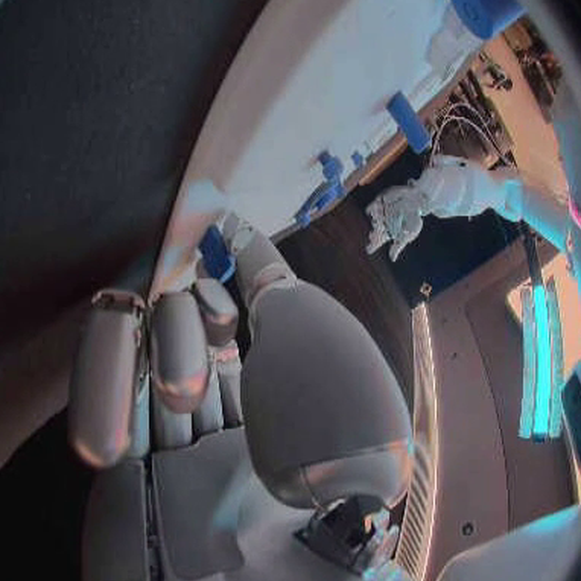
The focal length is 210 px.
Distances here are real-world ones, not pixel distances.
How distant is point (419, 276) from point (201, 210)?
334.3cm

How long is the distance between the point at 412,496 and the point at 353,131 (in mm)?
1687

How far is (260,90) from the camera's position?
0.171 ft

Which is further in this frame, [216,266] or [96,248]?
[216,266]

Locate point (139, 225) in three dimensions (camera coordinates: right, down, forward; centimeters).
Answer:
(-6.6, -2.5, 7.4)

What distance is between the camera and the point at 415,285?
2.849 meters

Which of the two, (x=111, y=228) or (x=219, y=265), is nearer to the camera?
(x=111, y=228)

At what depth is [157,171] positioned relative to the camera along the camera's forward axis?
0.200 feet

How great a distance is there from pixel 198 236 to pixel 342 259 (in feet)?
5.075

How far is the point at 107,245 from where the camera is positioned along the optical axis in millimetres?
63

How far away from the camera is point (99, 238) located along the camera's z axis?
5.6cm

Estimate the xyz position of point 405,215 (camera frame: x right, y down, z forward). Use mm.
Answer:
(222, -116, 359)

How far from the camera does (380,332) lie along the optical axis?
1.588m

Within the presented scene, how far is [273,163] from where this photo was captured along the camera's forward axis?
8.6 cm

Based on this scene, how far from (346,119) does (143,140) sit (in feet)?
0.336

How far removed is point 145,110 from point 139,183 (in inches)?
0.98

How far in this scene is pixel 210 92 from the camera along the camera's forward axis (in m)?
0.052

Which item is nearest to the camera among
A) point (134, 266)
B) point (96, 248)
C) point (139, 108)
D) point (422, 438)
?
point (139, 108)

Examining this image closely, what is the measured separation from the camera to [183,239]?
106mm

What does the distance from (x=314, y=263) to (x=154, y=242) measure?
3.907 feet

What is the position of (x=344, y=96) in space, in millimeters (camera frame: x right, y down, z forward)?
(27, -69, 77)

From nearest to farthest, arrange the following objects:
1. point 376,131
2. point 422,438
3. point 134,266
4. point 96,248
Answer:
point 96,248, point 134,266, point 376,131, point 422,438

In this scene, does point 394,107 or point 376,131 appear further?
point 376,131
